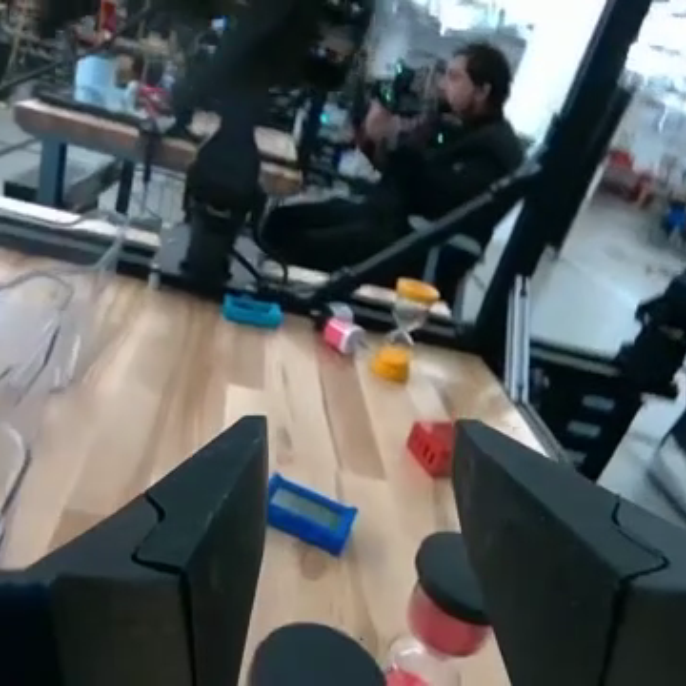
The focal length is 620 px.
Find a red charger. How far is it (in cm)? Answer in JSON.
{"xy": [433, 435], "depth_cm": 49.8}
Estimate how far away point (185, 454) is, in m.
0.433
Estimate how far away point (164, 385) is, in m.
0.503
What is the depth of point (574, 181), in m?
0.719
